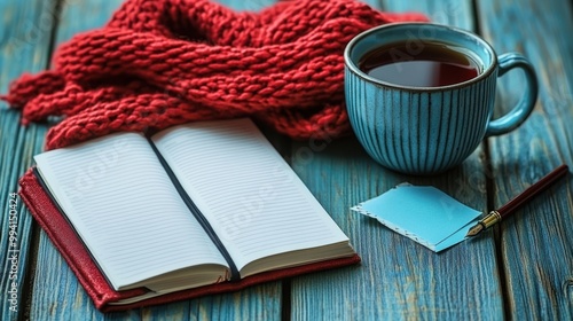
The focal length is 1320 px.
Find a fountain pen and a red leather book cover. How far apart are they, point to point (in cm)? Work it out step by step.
Fountain pen: pixel (518, 201), depth: about 80.9 cm
Red leather book cover: pixel (97, 278), depth: about 74.5 cm
Difference in the image plane: about 25.2 cm
Depth difference = 80.9 - 74.5 = 6.4 cm
Straight-line distance = sqrt(difference in the image plane^2 + depth difference^2) = sqrt(25.2^2 + 6.4^2) = 26.0 cm
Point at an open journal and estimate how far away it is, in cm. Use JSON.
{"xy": [187, 208], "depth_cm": 79.4}
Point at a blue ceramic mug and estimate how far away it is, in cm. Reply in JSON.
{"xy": [426, 108], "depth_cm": 79.1}
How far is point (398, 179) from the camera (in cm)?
83.9
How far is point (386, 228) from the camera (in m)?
0.795
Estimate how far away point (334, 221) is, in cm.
79.1
